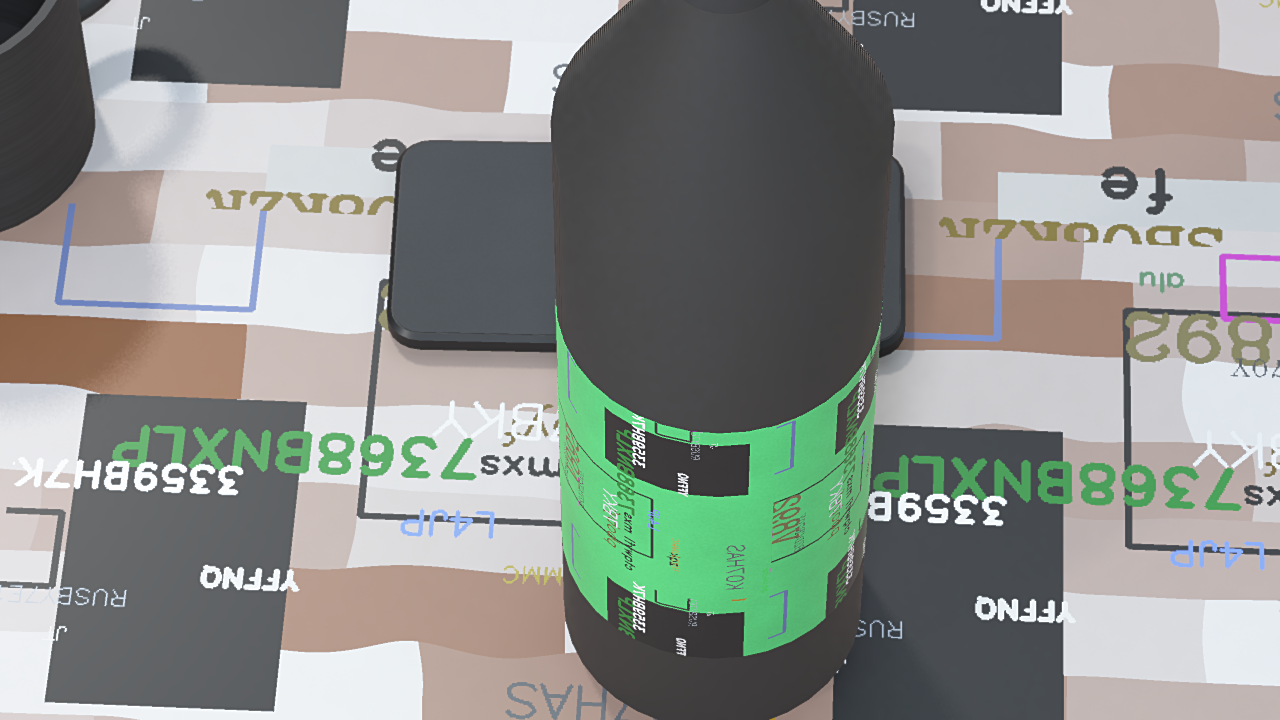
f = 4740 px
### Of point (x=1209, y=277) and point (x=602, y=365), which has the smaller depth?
point (x=602, y=365)

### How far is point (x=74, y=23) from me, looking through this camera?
about 145cm

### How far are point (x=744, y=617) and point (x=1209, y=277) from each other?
about 23cm

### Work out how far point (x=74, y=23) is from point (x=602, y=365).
about 28cm

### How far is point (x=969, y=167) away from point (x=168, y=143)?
about 25cm

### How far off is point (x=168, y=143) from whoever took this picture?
about 150cm

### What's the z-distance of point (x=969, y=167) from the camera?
about 149cm

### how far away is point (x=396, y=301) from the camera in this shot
about 146cm

